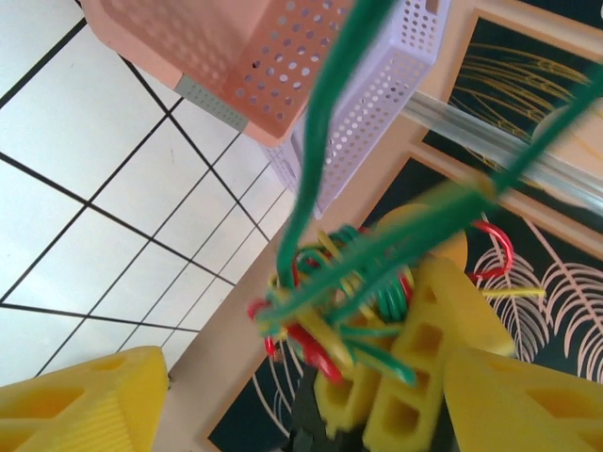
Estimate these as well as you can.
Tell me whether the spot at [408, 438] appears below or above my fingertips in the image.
Below.
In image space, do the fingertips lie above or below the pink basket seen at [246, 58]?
Below.
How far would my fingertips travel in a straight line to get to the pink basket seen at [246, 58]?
~32 centimetres.
